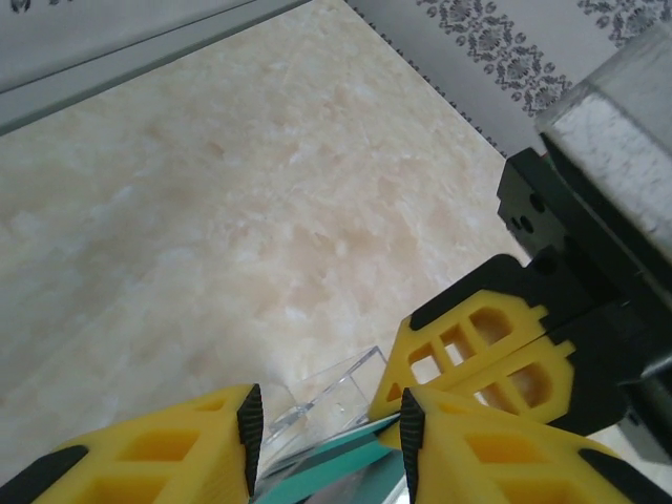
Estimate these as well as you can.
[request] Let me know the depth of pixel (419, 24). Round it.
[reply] 0.62 metres.
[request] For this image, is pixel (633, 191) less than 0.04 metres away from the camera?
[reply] no
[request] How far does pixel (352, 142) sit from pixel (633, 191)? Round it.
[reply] ~0.38 metres
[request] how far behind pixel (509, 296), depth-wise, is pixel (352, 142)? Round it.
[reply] Pixel (352, 142) sits 0.31 metres further back.
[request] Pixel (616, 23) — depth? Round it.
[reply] Maybe 0.52 metres.
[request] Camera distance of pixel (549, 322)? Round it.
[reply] Roughly 0.11 metres.
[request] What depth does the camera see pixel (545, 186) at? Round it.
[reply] It's about 0.12 metres away.
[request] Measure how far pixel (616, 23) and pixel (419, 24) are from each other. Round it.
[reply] 0.26 metres
